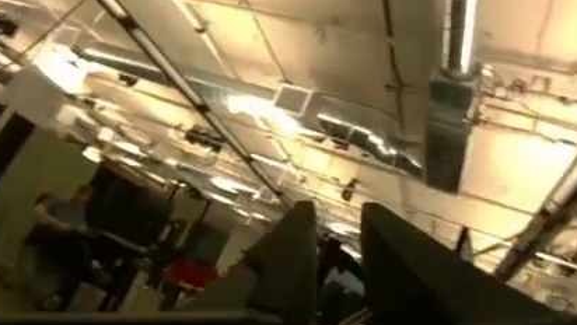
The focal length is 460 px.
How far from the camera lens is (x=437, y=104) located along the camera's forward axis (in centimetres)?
302.1

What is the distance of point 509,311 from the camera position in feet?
0.192

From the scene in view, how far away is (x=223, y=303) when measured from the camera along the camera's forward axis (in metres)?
0.062

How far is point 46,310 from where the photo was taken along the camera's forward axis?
4.670 m

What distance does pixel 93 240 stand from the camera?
16.224ft

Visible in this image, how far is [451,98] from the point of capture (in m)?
2.883
